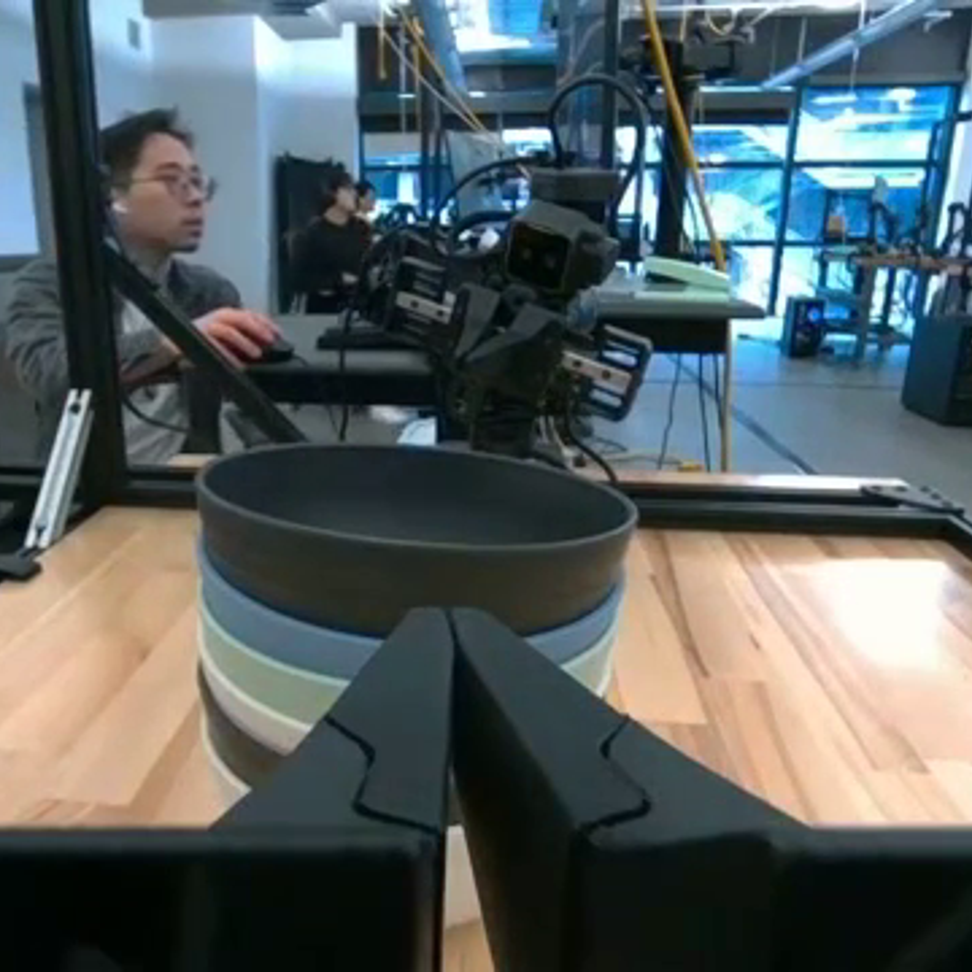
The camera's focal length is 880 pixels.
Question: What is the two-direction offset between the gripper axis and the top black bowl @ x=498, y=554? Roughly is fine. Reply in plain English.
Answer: The sideways and vertical offset from the gripper's axis to the top black bowl @ x=498, y=554 is 3 centimetres to the right and 5 centimetres down.

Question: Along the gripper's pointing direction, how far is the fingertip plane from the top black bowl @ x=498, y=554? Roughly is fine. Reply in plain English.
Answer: The gripper's remaining advance to be level with the top black bowl is 14 centimetres.

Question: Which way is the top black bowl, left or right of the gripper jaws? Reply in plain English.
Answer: To center on the top black bowl, the arm must translate right.

